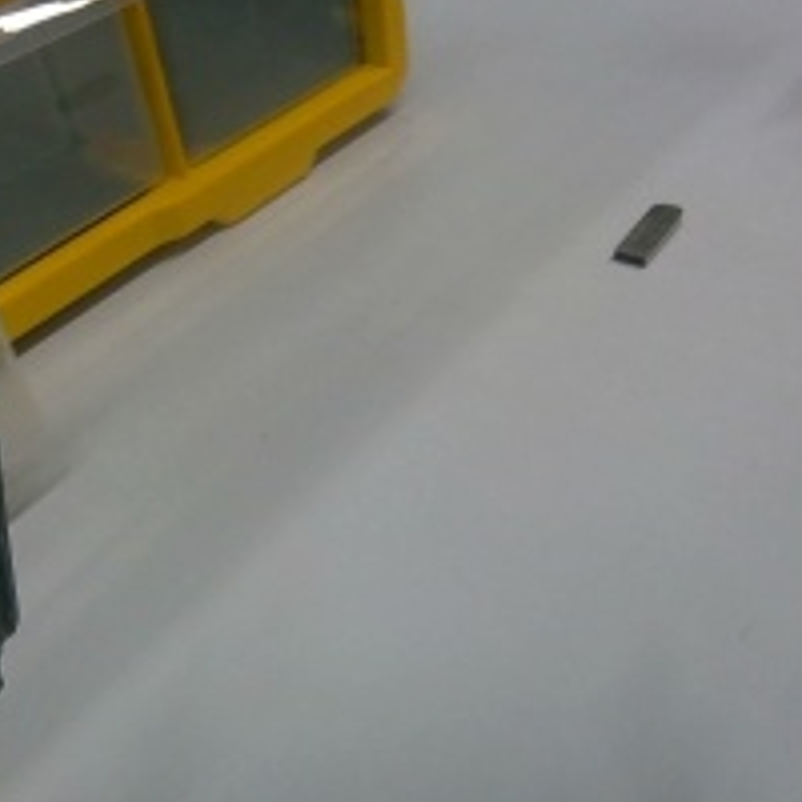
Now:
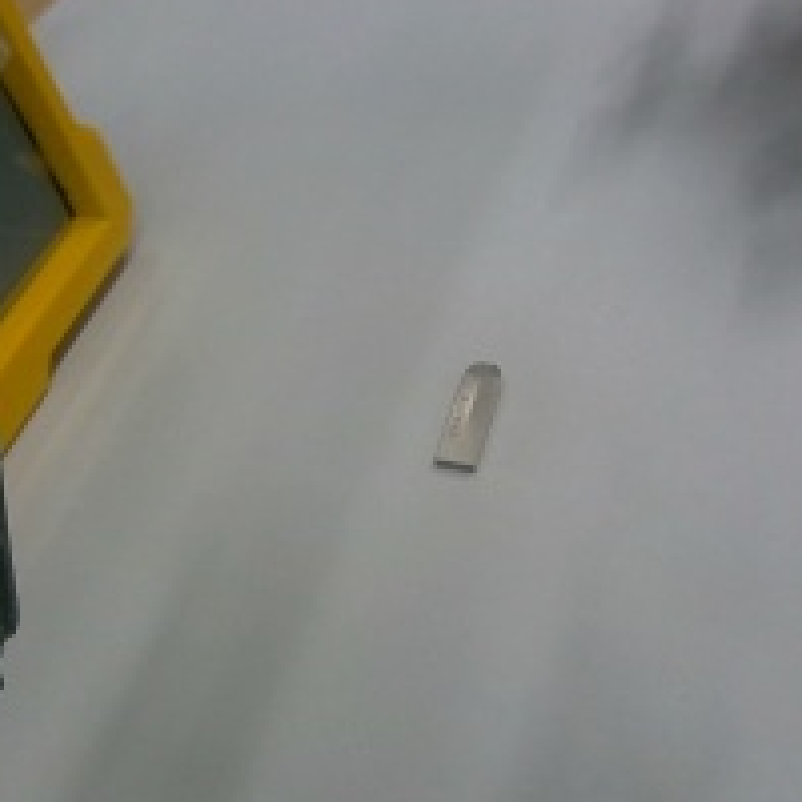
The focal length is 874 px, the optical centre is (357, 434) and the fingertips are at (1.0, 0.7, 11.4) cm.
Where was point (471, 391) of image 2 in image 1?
[656, 219]
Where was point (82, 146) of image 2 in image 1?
[390, 6]
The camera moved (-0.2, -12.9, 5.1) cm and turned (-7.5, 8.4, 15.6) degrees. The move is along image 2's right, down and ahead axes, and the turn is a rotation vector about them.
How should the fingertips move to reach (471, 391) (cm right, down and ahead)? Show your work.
Match in image 1: (656, 219)
Lens distortion: small
With the camera's turn undone = (656, 219) rotated by (7.5, -8.4, -15.6) degrees = (446, 46)
Parallax in y = 46 - 391 = -345 px
Pixels from centre = 46 - 434 = -388 px
Depth = (focal length * move down - pixels from centre * move ahead) / parallax = (874 * (-12.9) - (-388) * 5.1) / (-345) = (-11274.6 - (-1978.8)) / (-345) = -9295.8 / (-345) = 26.9 cm
Right of the camera = (x - centre x) * depth / focal length = (471 - 357) * 26.9 / 874 = 3.5 cm
Down from the camera = (y - centre y) * depth / focal length = (391 - 434) * 26.9 / 874 = -1.3 cm
Offset = (right, down, depth) - fingertips = (3.5, -1.3, 26.9) - (1.0, 0.7, 11.4) = (2.5, -2.0, 15.5) cm
Between the fingers? no
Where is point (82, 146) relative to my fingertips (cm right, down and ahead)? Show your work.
Match in image 1: (390, 6)
Lens distortion: small
With the camera's turn undone = (390, 6) rotated by (7.5, -8.4, -15.6) degrees = (116, -128)
Parallax in y = -128 - 146 = -274 px
Pixels from centre = -128 - 434 = -562 px
Depth = (focal length * move down - pixels from centre * move ahead) / parallax = (874 * (-12.9) - (-562) * 5.1) / (-274) = (-11274.6 - (-2866.2)) / (-274) = -8408.4 / (-274) = 30.7 cm
Right of the camera = (x - centre x) * depth / focal length = (82 - 357) * 30.7 / 874 = -9.7 cm
Down from the camera = (y - centre y) * depth / focal length = (146 - 434) * 30.7 / 874 = -10.1 cm
Offset = (right, down, depth) - fingertips = (-9.7, -10.1, 30.7) - (1.0, 0.7, 11.4) = (-10.7, -10.8, 19.3) cm
Between the fingers? no
